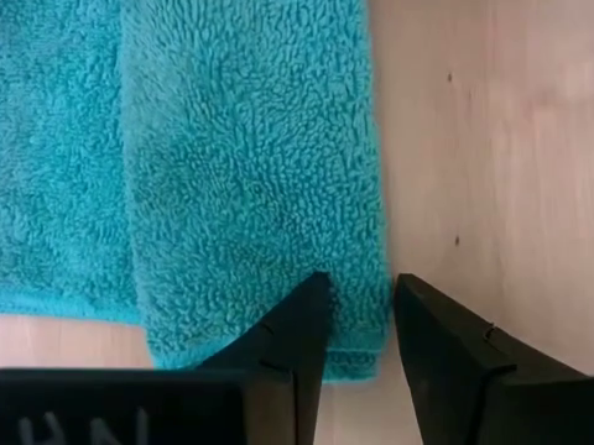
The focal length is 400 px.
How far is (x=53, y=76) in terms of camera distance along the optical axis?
5.54 inches

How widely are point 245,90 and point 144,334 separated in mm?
81

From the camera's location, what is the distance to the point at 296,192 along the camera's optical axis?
114mm

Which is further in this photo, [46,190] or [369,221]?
[46,190]

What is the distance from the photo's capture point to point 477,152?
0.348 ft

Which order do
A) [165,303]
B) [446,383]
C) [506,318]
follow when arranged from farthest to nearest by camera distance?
[165,303] → [506,318] → [446,383]

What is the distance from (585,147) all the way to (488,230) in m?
0.033

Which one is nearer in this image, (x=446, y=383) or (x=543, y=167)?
(x=446, y=383)

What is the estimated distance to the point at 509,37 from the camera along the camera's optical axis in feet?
0.352

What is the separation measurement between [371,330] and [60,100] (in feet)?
0.413

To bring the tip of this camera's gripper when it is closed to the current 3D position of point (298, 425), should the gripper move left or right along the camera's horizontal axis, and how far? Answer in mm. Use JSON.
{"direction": "left", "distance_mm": 18}

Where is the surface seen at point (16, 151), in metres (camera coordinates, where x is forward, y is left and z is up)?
(0.142, 0.095, 0.024)

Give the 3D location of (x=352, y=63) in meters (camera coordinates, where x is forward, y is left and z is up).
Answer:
(0.114, -0.016, 0.046)

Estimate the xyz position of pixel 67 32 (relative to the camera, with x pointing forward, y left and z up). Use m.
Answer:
(0.140, 0.077, 0.064)

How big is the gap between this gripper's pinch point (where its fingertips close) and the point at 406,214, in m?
0.026

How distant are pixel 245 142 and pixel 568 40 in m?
0.093

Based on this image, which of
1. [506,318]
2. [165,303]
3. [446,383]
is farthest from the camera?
[165,303]

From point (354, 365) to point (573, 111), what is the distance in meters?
0.089

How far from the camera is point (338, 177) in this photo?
0.368 ft

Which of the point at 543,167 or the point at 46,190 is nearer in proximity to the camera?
the point at 543,167

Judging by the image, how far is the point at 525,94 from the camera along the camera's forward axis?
104 mm

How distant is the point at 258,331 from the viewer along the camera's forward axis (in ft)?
0.234

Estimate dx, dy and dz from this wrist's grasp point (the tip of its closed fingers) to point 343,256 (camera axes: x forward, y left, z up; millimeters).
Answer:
(2, 5, 11)

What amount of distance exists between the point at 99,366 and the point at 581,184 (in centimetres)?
15.1

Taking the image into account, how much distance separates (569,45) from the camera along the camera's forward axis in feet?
0.337

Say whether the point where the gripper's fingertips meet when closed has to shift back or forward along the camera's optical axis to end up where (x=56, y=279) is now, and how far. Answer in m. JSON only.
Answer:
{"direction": "forward", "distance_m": 0.025}

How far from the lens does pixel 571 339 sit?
9.3cm
